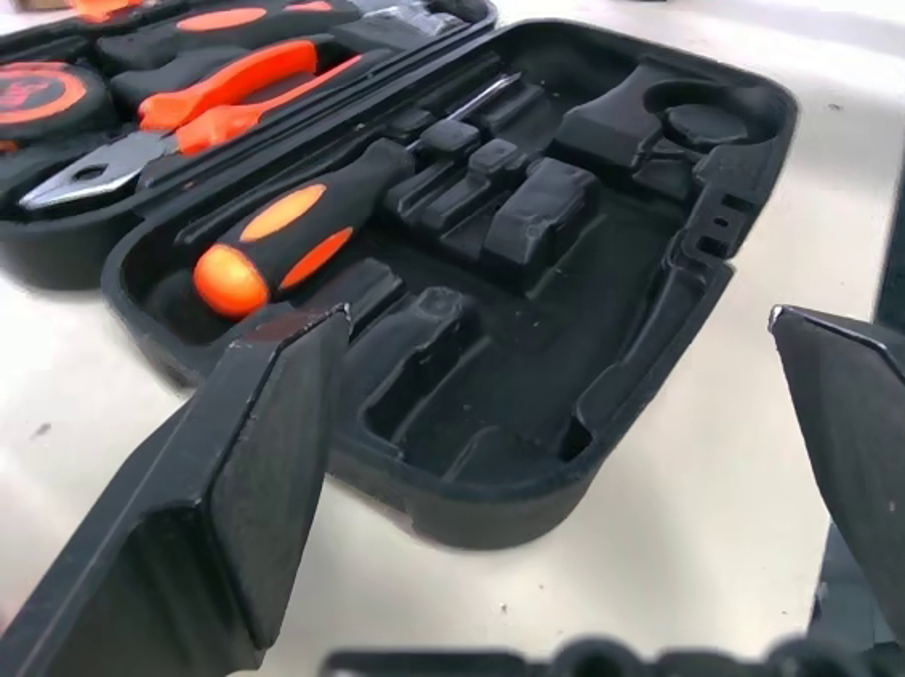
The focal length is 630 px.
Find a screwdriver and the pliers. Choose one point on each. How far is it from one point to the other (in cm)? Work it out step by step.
Screwdriver: pixel (273, 252), depth ≈ 17.8 cm
Pliers: pixel (189, 120), depth ≈ 22.8 cm
Difference in the image plane ≈ 7.2 cm
Depth difference = 22.8 − 17.8 = 5.0 cm
Total distance = √(difference in the image plane² + depth difference²) = √(7.2² + 5.0²) = 8.8 cm
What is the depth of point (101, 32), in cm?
27.4
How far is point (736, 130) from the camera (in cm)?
26.0
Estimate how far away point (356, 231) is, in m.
0.204
